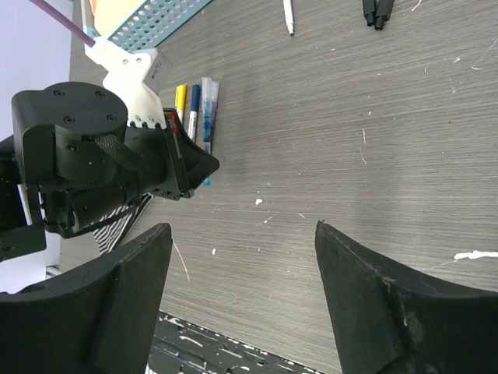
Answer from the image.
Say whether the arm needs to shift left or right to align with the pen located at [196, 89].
left

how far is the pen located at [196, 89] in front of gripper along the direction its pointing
about 342 mm

